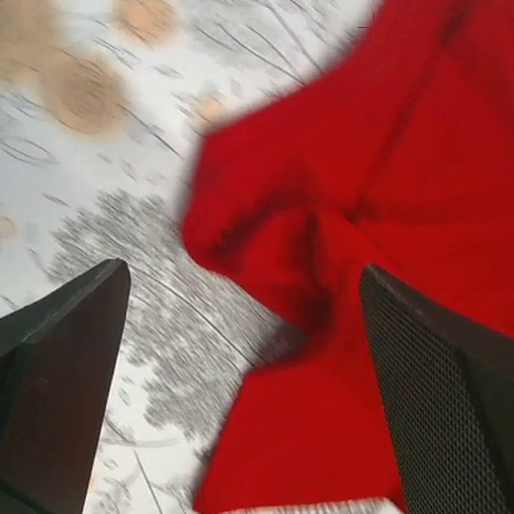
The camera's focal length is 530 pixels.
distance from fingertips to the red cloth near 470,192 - 179 millimetres.
